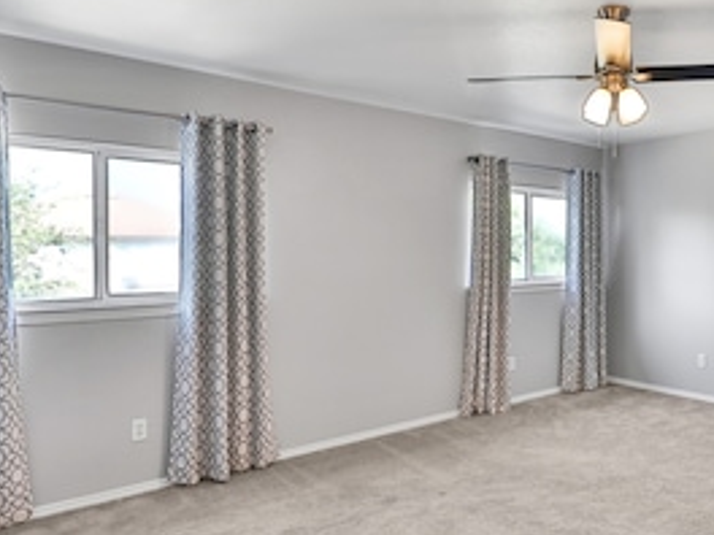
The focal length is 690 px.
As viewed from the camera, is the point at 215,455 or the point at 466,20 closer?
the point at 466,20

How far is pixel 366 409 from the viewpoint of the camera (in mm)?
5075

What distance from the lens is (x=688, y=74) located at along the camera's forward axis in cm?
269

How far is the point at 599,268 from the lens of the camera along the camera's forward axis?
6068 mm

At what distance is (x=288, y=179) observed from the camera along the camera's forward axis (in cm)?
475

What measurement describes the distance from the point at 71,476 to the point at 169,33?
2.34 meters

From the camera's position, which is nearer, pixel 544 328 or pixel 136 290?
pixel 136 290

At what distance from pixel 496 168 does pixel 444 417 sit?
2018mm

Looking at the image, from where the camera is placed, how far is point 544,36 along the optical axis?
3321 millimetres

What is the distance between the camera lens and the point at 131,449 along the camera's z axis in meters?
4.33

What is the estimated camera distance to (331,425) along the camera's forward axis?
4926 millimetres

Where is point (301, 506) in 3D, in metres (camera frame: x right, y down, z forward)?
(-0.22, 1.24, 3.82)

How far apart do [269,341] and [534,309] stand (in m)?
2.40

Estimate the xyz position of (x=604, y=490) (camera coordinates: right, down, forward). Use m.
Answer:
(1.37, 1.23, 3.59)

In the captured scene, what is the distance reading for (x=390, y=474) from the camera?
421 cm

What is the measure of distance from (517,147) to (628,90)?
2.93 metres

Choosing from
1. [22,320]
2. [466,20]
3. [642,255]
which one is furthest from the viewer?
[642,255]

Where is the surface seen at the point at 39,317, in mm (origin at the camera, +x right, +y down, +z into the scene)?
(-1489, 246, 4097)

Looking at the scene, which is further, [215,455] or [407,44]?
[215,455]

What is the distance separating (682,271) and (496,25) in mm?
3407

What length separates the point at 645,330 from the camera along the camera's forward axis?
19.5ft

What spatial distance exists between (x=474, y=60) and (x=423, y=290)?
198cm

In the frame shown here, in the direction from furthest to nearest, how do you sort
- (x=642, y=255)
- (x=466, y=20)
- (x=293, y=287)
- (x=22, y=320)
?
1. (x=642, y=255)
2. (x=293, y=287)
3. (x=22, y=320)
4. (x=466, y=20)
